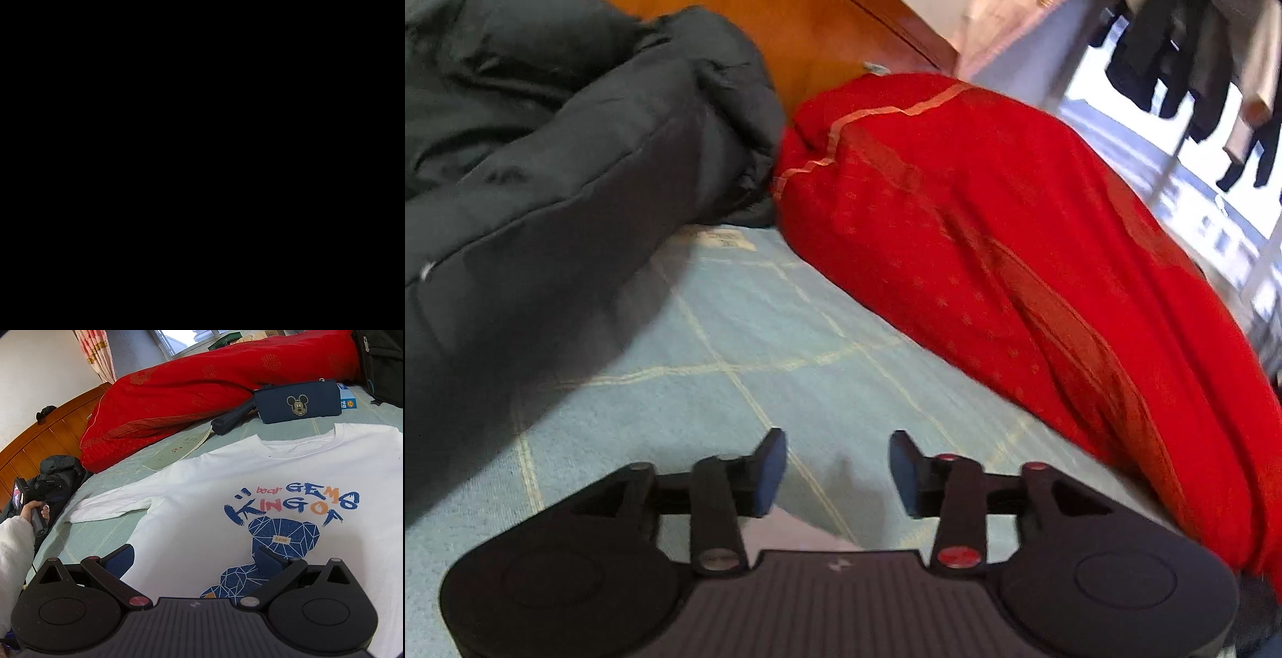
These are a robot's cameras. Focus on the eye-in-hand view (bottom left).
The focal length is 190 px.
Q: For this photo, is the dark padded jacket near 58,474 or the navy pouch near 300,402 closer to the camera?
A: navy pouch
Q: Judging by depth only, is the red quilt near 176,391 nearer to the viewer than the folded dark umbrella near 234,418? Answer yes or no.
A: no
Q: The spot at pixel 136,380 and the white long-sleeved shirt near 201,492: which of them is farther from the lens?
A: spot at pixel 136,380
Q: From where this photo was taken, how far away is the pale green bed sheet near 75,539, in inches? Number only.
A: 14.6
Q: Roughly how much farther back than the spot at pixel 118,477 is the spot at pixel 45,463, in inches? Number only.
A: 7.4
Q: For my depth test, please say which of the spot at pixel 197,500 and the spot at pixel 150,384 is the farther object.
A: spot at pixel 150,384
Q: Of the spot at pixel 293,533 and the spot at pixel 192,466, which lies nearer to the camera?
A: spot at pixel 293,533
